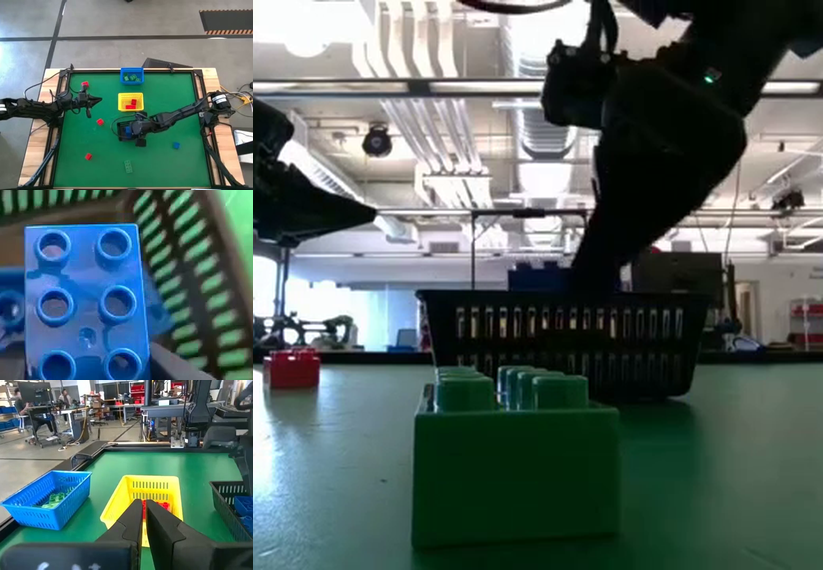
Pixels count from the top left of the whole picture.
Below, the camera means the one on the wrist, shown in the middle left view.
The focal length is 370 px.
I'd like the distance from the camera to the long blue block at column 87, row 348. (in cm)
9.3 centimeters

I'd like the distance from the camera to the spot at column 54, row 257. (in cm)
9.5 centimeters

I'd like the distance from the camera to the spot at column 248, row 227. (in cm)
20.0 centimeters

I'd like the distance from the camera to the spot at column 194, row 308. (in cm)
14.6 centimeters

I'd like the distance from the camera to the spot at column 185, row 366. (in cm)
9.1 centimeters

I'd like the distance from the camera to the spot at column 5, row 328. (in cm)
13.3 centimeters

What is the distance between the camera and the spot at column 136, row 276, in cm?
10.1 centimeters

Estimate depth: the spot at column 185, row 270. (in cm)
14.8 centimeters

